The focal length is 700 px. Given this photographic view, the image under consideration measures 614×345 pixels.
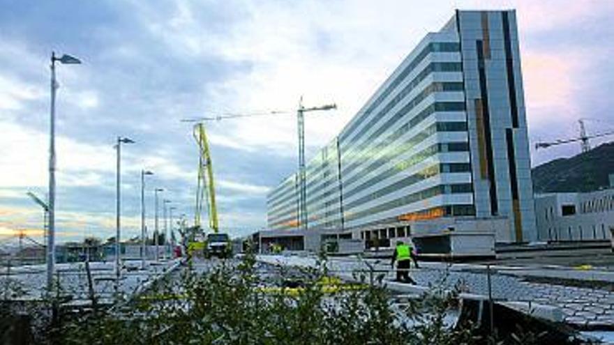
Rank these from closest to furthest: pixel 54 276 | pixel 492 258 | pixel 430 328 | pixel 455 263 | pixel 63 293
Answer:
pixel 430 328, pixel 63 293, pixel 54 276, pixel 455 263, pixel 492 258

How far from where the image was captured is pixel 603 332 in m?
10.3

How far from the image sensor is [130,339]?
13.1 ft

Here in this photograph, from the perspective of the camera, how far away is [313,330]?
12.4ft

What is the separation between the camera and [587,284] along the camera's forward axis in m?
19.4

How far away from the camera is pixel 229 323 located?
387cm

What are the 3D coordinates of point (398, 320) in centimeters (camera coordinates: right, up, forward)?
(53, -87, 405)

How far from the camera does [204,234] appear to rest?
6.15m

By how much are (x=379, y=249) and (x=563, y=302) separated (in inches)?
2464

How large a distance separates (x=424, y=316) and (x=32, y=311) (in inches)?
264

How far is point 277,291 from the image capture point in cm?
464

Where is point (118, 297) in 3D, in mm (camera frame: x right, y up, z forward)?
(-1355, -901, 4992)

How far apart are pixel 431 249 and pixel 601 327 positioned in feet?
134

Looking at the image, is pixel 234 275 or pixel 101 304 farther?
pixel 101 304

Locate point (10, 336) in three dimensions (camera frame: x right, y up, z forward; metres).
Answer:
(-3.16, -1.75, 7.40)

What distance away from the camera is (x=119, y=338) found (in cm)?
402

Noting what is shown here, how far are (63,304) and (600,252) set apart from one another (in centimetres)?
4696

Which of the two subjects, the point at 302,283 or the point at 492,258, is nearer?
the point at 302,283

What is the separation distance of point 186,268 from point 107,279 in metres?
8.68

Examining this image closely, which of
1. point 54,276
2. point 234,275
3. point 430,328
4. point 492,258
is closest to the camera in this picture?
point 430,328

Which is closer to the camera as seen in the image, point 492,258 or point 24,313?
point 24,313

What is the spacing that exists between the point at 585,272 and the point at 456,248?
24.4 meters

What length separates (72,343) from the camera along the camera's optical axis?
436cm
